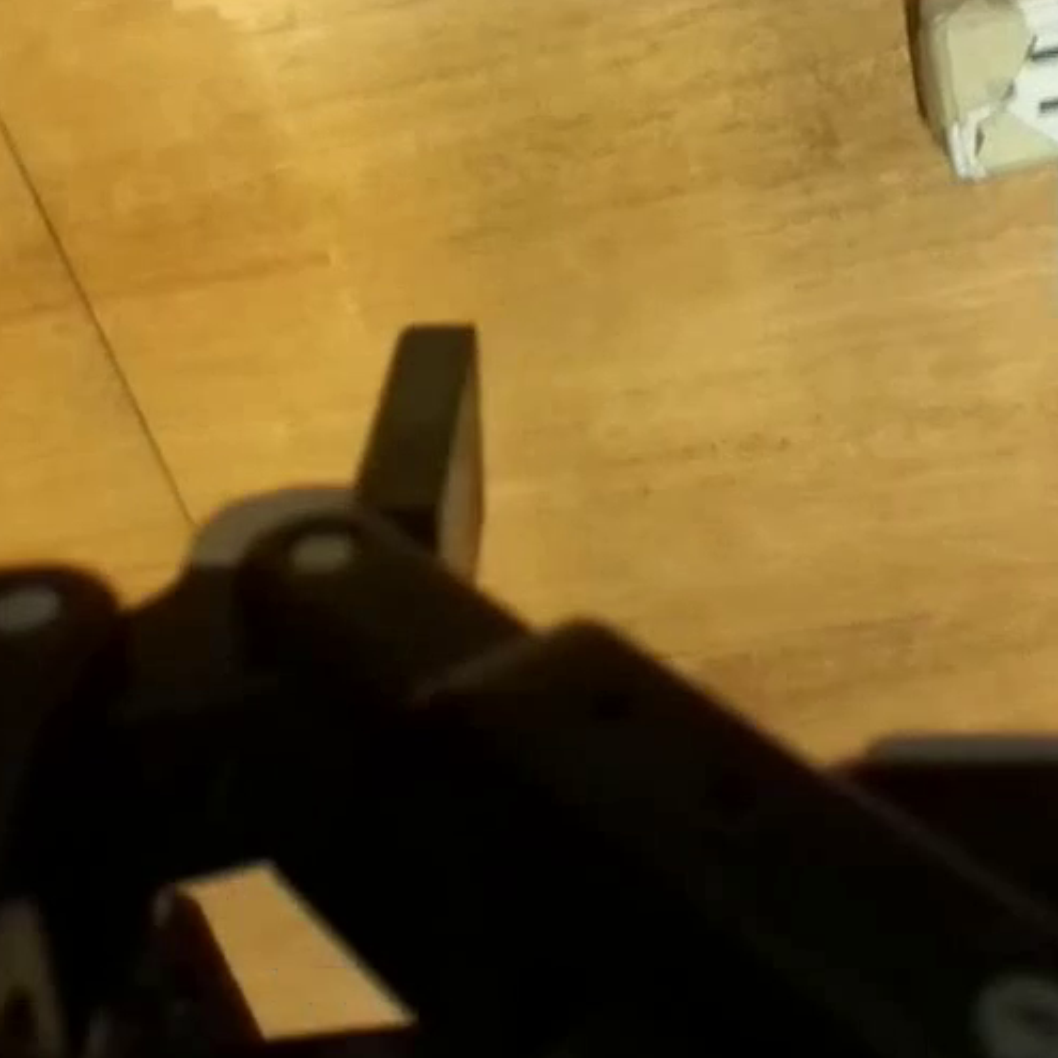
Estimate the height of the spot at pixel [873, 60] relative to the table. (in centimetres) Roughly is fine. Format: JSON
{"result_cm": 0}

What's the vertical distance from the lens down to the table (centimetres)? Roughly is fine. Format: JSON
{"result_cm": 39}

